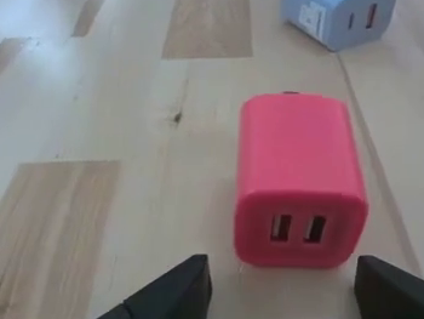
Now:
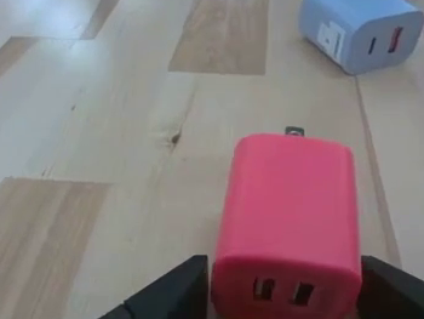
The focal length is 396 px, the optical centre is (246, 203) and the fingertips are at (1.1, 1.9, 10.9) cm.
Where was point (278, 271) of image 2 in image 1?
[294, 205]
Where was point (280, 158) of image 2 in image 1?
[282, 113]
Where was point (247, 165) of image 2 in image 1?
[255, 119]
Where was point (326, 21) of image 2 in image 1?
[307, 1]
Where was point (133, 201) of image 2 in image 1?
[147, 174]
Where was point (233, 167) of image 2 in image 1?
[241, 123]
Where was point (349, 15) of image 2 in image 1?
out of view
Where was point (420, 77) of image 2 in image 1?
[397, 49]
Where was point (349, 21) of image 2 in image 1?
out of view
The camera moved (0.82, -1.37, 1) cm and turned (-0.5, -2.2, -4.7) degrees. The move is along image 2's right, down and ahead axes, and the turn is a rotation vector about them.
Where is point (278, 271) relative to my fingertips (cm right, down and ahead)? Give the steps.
In image 1: (294, 205)
Lens distortion: small
Corrected for the turn = (294, 205) rotated by (0.5, 2.2, 4.7) degrees = (309, 206)
Parallax in y = 206 - 271 = -65 px
Pixels from centre = 206 - 203 = 3 px
Depth = (focal length * move down - pixels from centre * move ahead) / parallax = (396 * (-1.37) - 3 * 1) / (-65) = (-542.52 - 3) / (-65) = -545.52 / (-65) = 8.4 cm
Right of the camera = (x - centre x) * depth / focal length = (278 - 246) * 8.4 / 396 = 0.7 cm
Down from the camera = (y - centre y) * depth / focal length = (271 - 203) * 8.4 / 396 = 1.4 cm
From the fingertips = (right, down, depth) - fingertips = (0.7, 1.4, 8.4) - (1.1, 1.9, 10.9) = (-0.4, -0.5, -2.5) cm
Is that point where the fingertips would close? maybe
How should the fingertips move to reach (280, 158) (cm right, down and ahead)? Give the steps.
In image 1: (282, 113)
Lens distortion: small
Corrected for the turn = (282, 113) rotated by (0.5, 2.2, 4.7) degrees = (305, 113)
Parallax in y = 113 - 158 = -45 px
Pixels from centre = 113 - 203 = -90 px
Depth = (focal length * move down - pixels from centre * move ahead) / parallax = (396 * (-1.37) - (-90) * 1) / (-45) = (-542.52 - (-90)) / (-45) = -452.52 / (-45) = 10.1 cm
Right of the camera = (x - centre x) * depth / focal length = (280 - 246) * 10.1 / 396 = 0.9 cm
Down from the camera = (y - centre y) * depth / focal length = (158 - 203) * 10.1 / 396 = -1.1 cm
From the fingertips = (right, down, depth) - fingertips = (0.9, -1.1, 10.1) - (1.1, 1.9, 10.9) = (-0.2, -3.0, -0.8) cm
Is that point where the fingertips would close? no
